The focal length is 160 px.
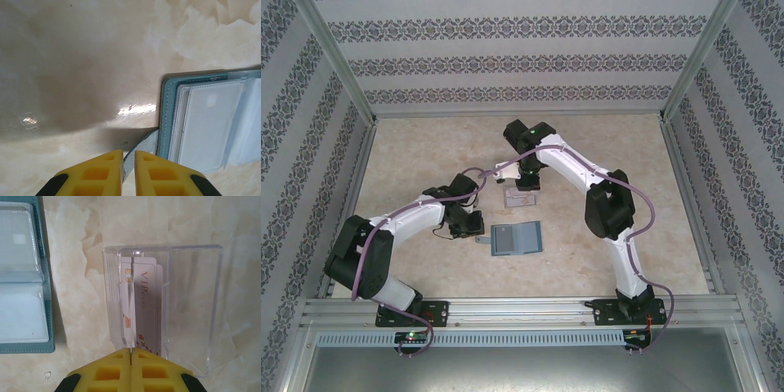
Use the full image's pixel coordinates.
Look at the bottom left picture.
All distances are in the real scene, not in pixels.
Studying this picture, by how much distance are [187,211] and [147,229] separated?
41 mm

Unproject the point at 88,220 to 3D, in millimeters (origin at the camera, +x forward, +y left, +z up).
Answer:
(149, 39, 71)

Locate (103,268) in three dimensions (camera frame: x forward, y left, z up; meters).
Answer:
(0.163, 0.028, 0.027)

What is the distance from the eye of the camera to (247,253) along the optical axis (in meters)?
0.163

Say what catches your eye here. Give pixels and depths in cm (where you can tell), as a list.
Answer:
- clear box [192, 310]
- VIP card [147, 310]: 11.1 cm

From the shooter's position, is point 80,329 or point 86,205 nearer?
point 86,205

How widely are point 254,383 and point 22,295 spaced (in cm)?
30.2

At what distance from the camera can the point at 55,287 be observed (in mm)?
167

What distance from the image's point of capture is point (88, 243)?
156mm

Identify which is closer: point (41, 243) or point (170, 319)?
point (41, 243)

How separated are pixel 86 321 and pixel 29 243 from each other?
9.4 cm

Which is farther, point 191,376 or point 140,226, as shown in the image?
point 140,226

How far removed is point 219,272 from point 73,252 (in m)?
0.151

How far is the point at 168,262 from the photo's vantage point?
16.1 cm

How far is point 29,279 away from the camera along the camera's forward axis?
0.504 ft

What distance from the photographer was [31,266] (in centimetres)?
15.0

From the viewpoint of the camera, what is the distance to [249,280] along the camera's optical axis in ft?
0.561

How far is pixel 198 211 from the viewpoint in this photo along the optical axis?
150 mm
